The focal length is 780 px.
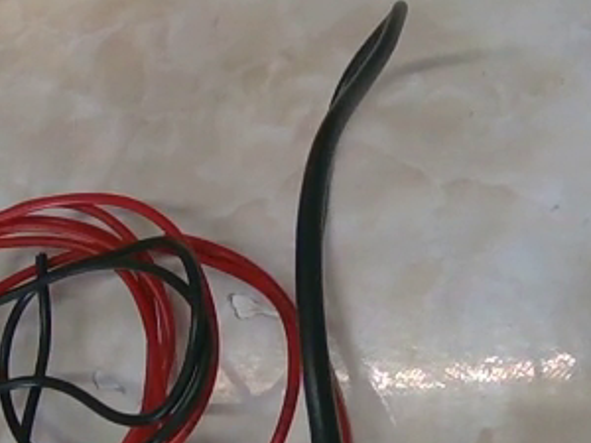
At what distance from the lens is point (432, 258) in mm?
202

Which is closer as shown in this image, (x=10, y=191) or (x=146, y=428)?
(x=146, y=428)

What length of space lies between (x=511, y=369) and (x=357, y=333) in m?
0.041

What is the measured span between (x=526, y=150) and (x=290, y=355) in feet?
0.272

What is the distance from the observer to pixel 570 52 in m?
0.196

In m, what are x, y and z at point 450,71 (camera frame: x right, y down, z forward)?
(0.042, -0.040, 0.208)

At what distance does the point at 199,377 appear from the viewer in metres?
0.195

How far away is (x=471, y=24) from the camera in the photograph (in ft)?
0.680

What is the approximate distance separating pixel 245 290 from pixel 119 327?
0.142 ft

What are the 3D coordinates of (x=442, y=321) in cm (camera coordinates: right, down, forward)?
(3.8, 2.6, 19.8)

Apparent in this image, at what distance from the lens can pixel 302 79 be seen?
0.737ft

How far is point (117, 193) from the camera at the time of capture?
0.799 feet

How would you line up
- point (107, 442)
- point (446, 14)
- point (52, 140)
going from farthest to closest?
point (52, 140), point (107, 442), point (446, 14)

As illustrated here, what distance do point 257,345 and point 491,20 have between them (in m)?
0.109

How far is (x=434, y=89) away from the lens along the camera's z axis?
209 millimetres

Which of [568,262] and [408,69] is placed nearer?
[568,262]

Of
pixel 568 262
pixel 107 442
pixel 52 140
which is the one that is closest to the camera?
pixel 568 262

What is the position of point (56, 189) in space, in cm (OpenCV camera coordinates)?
(-7.7, -1.0, 25.3)

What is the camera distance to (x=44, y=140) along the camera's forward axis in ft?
0.846

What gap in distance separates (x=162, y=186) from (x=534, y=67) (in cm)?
11.3

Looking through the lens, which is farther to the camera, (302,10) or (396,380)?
(302,10)

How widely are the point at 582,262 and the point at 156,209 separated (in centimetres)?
12.3

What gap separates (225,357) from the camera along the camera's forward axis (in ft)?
0.724
